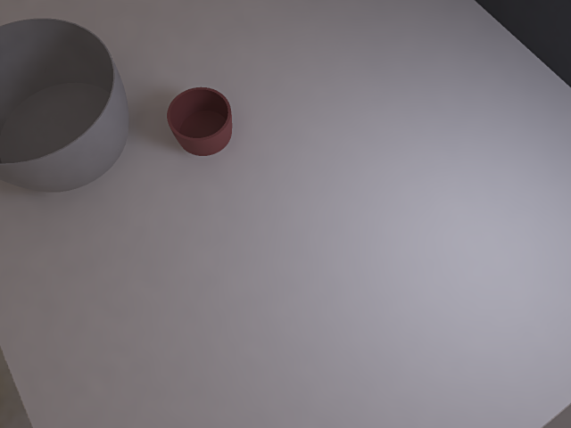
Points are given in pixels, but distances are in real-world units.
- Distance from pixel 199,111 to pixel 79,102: 208 millimeters
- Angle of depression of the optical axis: 67°
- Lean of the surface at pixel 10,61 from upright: 7°
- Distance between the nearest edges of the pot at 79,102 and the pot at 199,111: 61 millimeters
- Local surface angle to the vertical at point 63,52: 9°
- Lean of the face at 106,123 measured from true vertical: 2°
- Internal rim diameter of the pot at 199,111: 92 millimeters
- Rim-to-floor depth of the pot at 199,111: 51 millimeters
